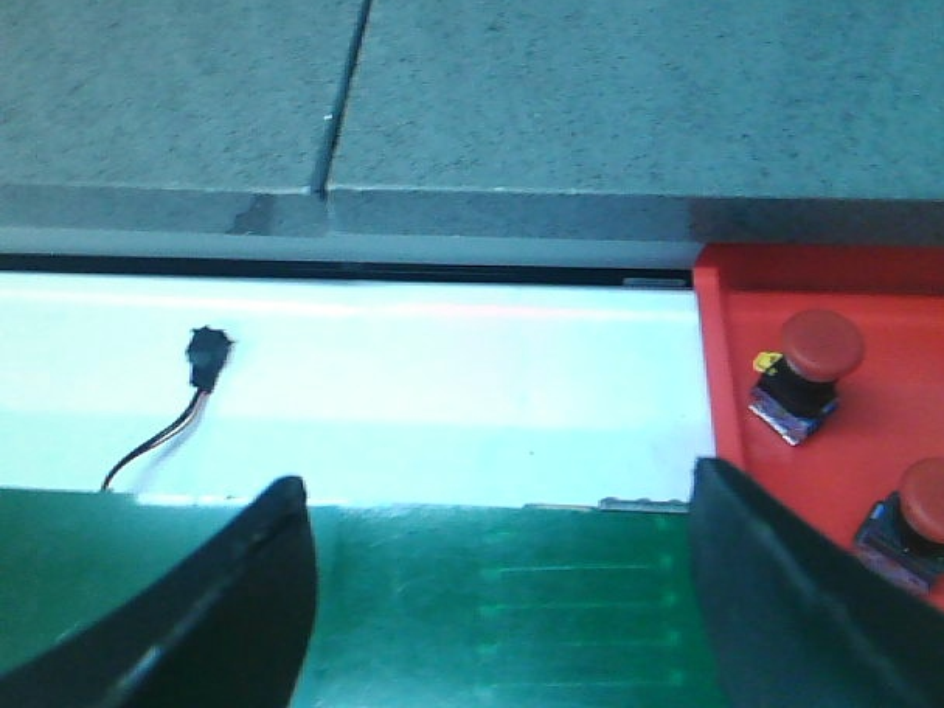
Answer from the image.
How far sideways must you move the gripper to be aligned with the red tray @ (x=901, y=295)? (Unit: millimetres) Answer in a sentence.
The left/right gap between the gripper fingers and the red tray @ (x=901, y=295) measures 242 millimetres to the right.
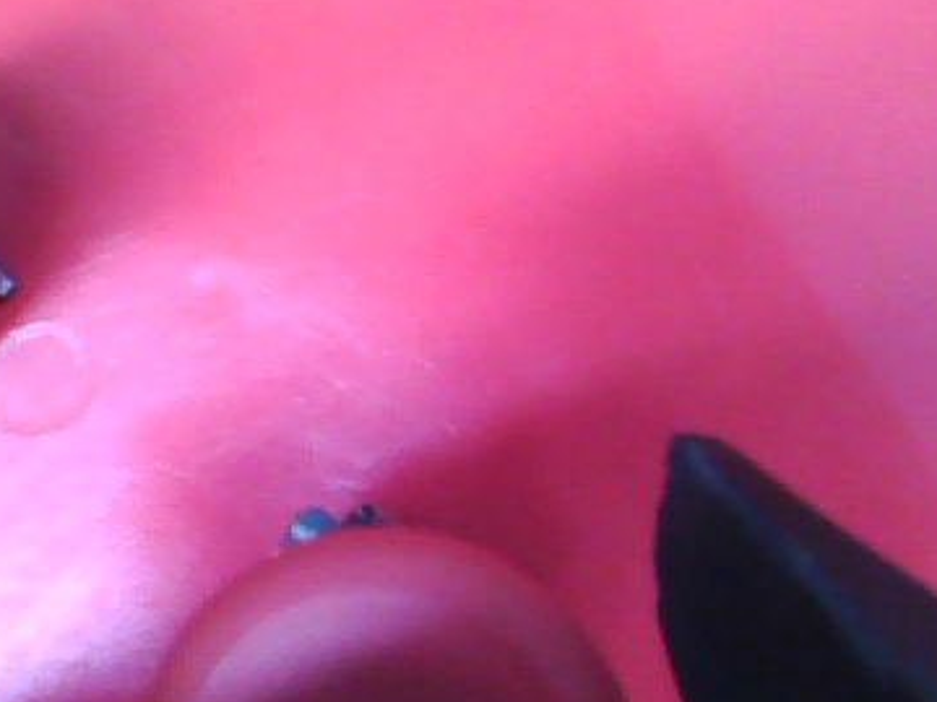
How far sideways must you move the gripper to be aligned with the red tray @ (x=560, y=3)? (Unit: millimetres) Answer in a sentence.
The left/right gap between the gripper fingers and the red tray @ (x=560, y=3) measures 34 millimetres to the right.
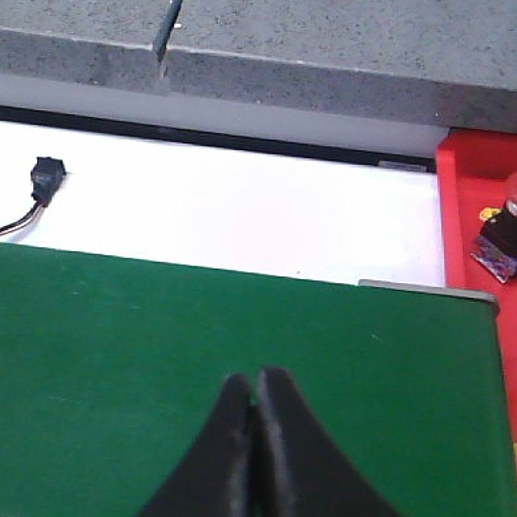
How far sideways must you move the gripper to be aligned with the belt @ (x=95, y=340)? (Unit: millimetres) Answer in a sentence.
The left/right gap between the gripper fingers and the belt @ (x=95, y=340) measures 85 millimetres to the left.
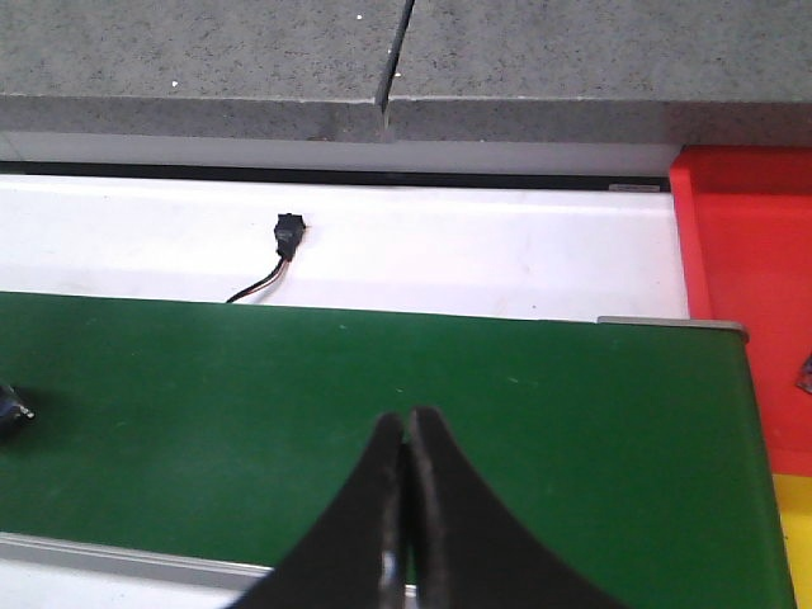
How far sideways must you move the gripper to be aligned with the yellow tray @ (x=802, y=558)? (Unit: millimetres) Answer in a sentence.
The left/right gap between the gripper fingers and the yellow tray @ (x=802, y=558) measures 210 millimetres to the right.
